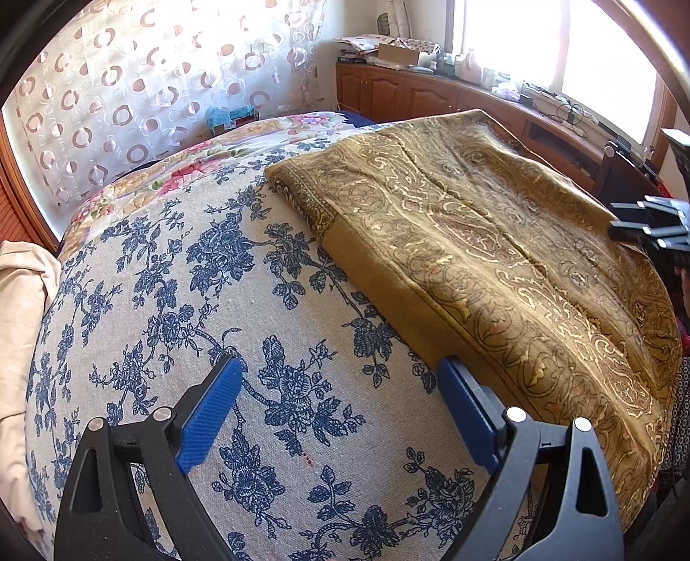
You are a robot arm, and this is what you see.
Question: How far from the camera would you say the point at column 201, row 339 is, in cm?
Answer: About 12.0 cm

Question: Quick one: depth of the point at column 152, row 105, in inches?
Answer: About 40.1 in

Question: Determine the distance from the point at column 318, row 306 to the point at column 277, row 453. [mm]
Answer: About 72 mm

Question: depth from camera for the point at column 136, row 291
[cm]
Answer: About 13.7 cm

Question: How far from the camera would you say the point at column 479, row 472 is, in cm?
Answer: About 8.2 cm

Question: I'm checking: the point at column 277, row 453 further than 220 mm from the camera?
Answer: No

